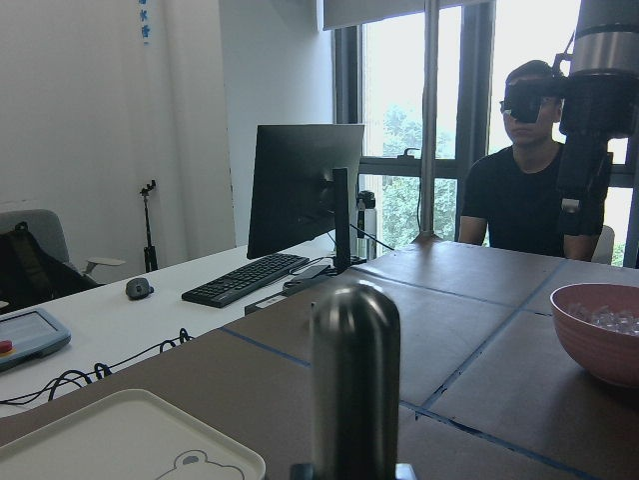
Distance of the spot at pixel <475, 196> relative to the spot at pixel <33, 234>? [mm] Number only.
1771
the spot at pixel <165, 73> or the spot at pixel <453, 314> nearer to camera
spot at pixel <453, 314>
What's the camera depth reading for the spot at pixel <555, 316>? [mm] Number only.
644
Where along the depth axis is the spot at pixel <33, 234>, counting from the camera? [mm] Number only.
1924
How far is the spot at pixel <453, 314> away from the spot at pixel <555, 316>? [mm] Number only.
237
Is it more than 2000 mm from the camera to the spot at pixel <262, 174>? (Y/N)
N.
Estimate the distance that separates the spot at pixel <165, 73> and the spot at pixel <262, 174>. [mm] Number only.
1760
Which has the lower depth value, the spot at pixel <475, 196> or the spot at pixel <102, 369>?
spot at pixel <102, 369>
